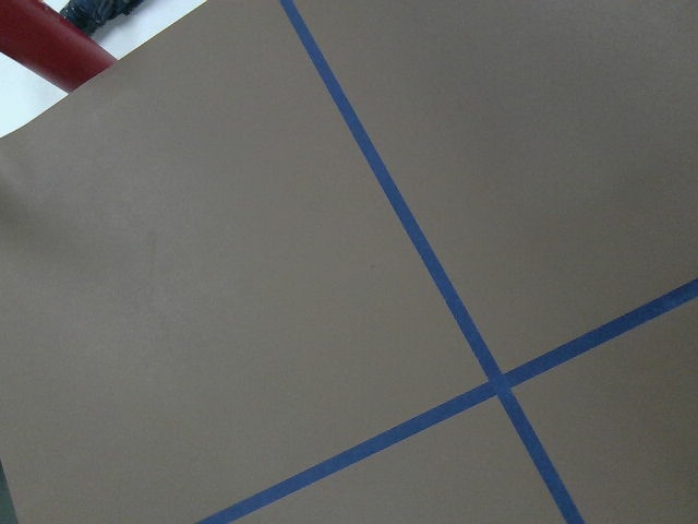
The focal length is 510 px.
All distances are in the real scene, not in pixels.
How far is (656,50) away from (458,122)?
14.0cm

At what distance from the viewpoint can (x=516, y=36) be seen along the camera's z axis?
14.76 inches

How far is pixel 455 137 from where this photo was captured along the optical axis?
0.374 meters

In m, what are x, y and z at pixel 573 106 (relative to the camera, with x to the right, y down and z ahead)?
(0.157, -0.111, 0.356)

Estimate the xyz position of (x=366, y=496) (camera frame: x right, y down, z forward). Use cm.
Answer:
(1.2, 15.8, 34.7)

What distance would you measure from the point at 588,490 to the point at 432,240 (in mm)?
188

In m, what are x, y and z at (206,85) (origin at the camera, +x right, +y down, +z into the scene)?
(-0.123, -0.155, 0.437)

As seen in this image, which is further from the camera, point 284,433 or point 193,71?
point 193,71

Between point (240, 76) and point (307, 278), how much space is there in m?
0.186

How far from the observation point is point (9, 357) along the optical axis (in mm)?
441

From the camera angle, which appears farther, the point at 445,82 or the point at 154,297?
the point at 154,297

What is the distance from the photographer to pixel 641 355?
319 millimetres

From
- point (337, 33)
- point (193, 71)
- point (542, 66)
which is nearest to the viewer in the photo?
point (542, 66)

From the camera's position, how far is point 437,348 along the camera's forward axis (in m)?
0.351

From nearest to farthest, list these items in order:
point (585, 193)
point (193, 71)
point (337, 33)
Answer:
1. point (585, 193)
2. point (337, 33)
3. point (193, 71)

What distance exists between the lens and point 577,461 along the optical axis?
31.8 centimetres

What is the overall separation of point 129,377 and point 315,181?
8.55 inches

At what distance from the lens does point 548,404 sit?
1.077 feet

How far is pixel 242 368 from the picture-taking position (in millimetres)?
385

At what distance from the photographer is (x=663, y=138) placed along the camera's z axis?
337 millimetres

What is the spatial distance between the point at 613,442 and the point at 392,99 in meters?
0.282

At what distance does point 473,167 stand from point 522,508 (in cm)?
23.0

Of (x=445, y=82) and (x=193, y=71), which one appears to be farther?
(x=193, y=71)
